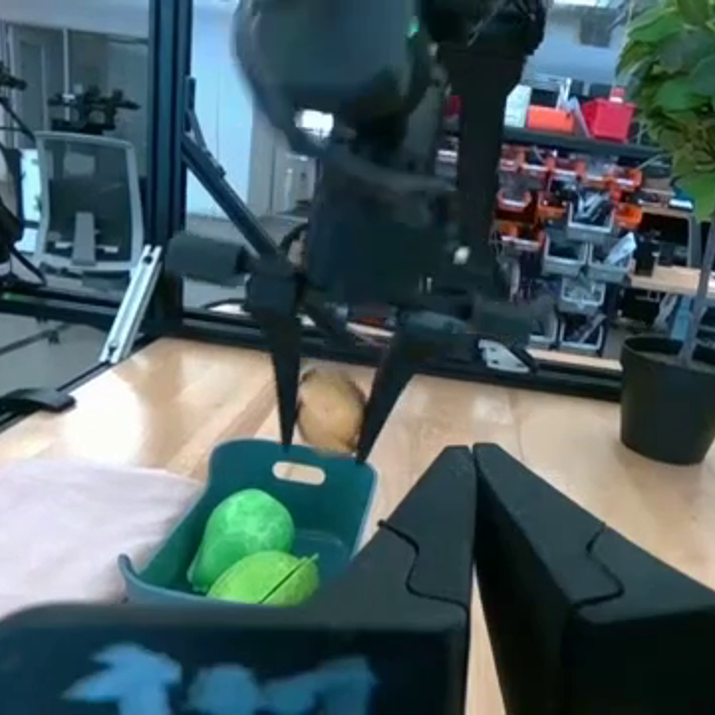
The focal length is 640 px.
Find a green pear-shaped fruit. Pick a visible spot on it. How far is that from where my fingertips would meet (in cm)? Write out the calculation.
Where the fingertips would meet: at (467, 469), depth ≈ 10.9 cm
Green pear-shaped fruit: at (251, 519), depth ≈ 34.5 cm
Ahead = object depth - fingertip depth = 34.5 - 10.9 = 23.6 cm
Right of the fingertips ≈ -9.4 cm
Down from the fingertips ≈ 6.7 cm
Straight-line distance = √(ahead² + right² + down²) = √(23.6² + (-9.4)² + 6.7²) = 26.3 cm
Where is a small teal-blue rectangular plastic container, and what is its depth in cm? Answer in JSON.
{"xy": [330, 505], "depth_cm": 40.0}
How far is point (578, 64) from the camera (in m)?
3.803
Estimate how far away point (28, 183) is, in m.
3.104
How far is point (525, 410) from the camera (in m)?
0.686
